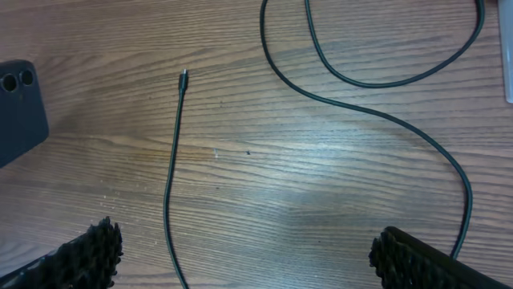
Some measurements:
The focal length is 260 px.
<question>distance left right from fingers to the phone near 24,123? Roughly is fine.</question>
<answer>Left by 20 centimetres</answer>
<question>Along the gripper's pointing direction, would the phone near 24,123 lie beyond a 10 centimetres advance?</question>
<answer>Yes</answer>
